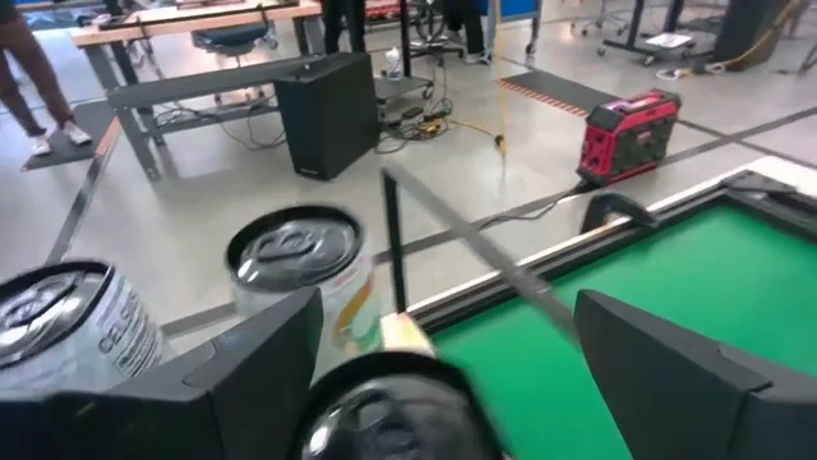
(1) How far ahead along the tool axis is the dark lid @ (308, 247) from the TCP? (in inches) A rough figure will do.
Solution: ~2 in
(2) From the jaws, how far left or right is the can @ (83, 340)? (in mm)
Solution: left by 116 mm
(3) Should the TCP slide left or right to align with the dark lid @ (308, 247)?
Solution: left
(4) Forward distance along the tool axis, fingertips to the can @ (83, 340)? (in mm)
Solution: ~16 mm
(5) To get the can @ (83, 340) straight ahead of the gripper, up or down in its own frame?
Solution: down
